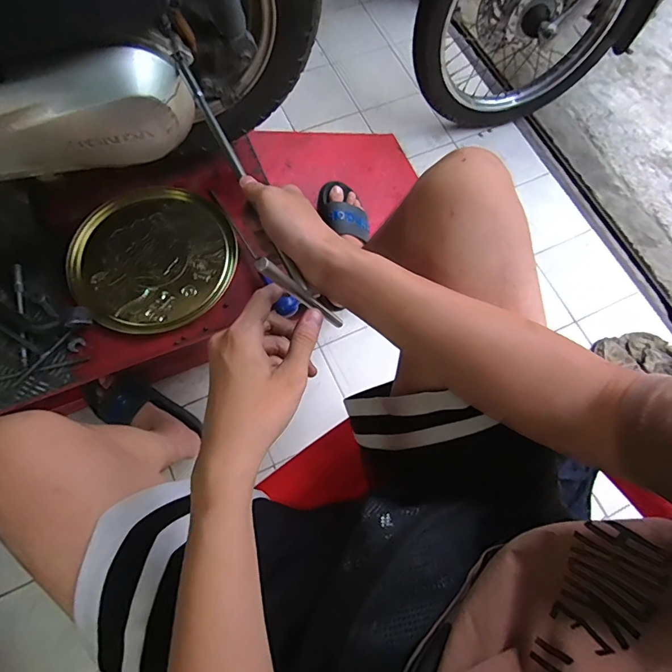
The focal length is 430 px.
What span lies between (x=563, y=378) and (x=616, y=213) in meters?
1.12

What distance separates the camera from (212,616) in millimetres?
261

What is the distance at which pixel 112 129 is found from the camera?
455 millimetres

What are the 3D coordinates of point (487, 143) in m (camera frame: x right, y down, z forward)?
(0.434, -0.550, 1.227)

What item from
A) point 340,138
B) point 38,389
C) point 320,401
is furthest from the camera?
point 340,138

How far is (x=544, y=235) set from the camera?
1.11 metres

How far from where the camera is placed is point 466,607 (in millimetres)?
313

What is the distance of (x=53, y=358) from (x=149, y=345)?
0.14 metres

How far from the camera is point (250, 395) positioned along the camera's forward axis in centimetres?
29.5

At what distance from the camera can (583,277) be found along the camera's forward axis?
108.2 centimetres

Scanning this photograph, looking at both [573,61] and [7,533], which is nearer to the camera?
[7,533]

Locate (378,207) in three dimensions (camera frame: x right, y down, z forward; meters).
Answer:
(0.107, -0.320, 1.067)

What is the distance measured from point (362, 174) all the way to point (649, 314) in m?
0.79

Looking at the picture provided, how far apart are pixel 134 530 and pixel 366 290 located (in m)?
0.29

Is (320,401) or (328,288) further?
(320,401)

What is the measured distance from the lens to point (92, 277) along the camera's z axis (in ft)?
2.25

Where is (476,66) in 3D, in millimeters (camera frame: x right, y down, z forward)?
(436, -838, 1331)

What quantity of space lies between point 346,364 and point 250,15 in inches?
25.52

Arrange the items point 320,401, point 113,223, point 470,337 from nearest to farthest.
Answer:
1. point 470,337
2. point 113,223
3. point 320,401

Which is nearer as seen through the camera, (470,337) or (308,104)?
(470,337)

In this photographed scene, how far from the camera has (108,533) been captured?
0.37 metres

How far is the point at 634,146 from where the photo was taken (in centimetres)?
128.8

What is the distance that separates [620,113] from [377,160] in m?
0.84
